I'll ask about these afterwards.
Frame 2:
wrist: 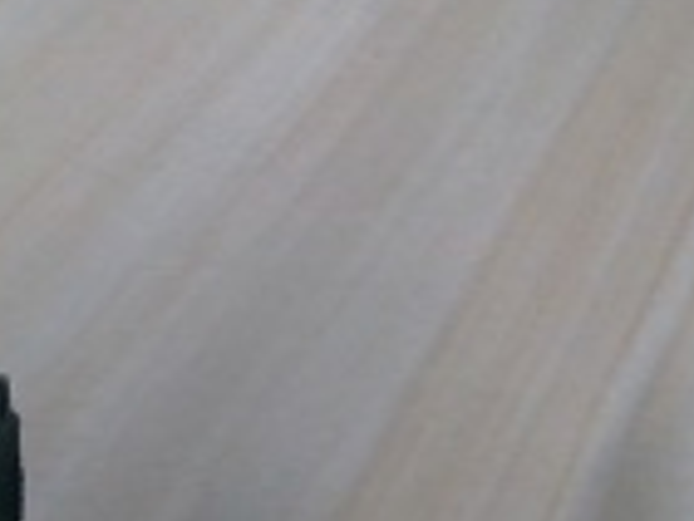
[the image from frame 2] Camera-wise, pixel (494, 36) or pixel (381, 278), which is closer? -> Pixel (381, 278)
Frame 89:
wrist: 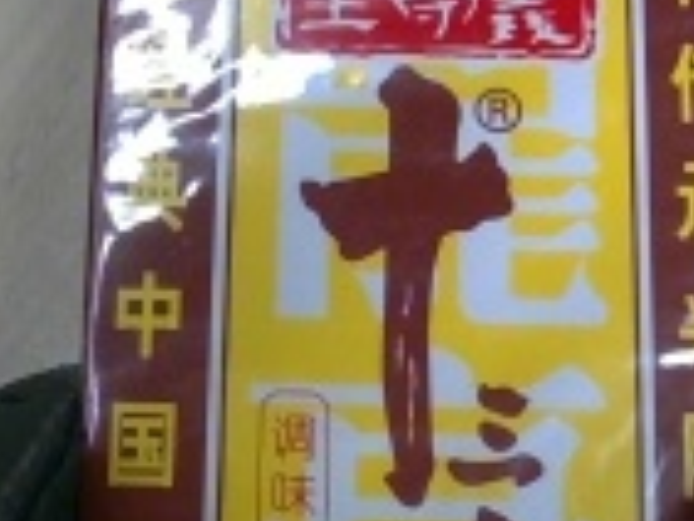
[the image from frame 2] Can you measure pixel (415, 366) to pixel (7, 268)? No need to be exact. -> 55 millimeters
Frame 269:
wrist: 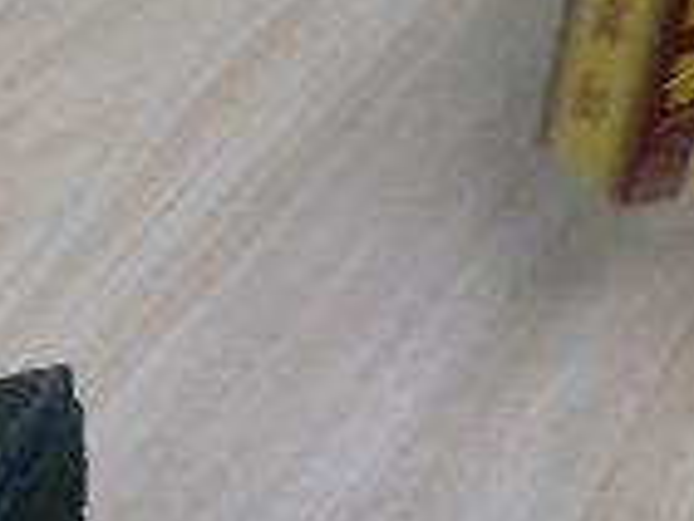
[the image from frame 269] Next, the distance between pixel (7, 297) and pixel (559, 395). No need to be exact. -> 107 millimeters
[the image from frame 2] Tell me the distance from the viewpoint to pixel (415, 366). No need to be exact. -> 137 millimeters
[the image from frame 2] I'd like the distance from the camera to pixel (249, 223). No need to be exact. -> 146 millimeters
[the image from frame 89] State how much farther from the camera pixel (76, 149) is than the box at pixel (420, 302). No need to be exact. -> 43 millimeters
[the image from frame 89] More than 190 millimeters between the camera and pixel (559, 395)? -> No
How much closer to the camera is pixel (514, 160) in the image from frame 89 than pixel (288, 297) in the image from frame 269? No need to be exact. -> 116 millimeters
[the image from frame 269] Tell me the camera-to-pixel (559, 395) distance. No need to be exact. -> 185 millimeters
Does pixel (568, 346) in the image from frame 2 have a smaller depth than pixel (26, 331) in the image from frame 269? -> Yes
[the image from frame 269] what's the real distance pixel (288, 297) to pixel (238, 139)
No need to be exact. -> 46 millimeters
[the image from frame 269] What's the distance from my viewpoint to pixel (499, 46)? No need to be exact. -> 249 millimeters
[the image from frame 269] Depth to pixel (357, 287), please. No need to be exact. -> 204 millimeters
